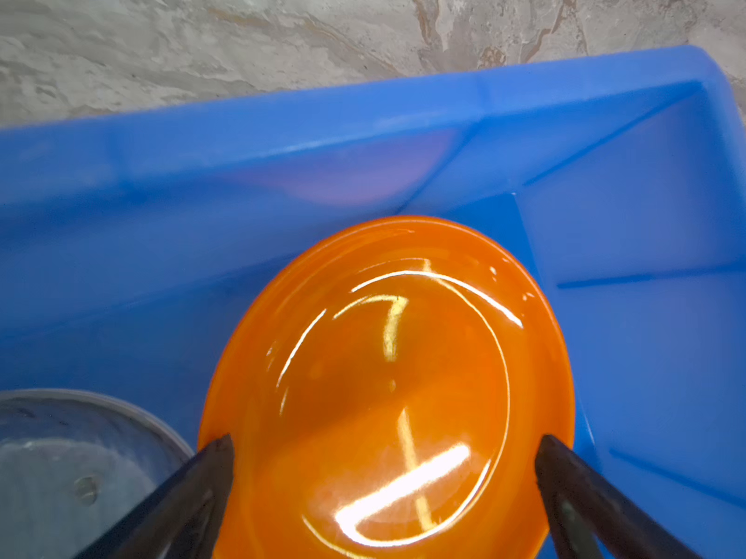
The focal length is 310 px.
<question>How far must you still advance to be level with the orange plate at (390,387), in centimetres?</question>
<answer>2.8</answer>
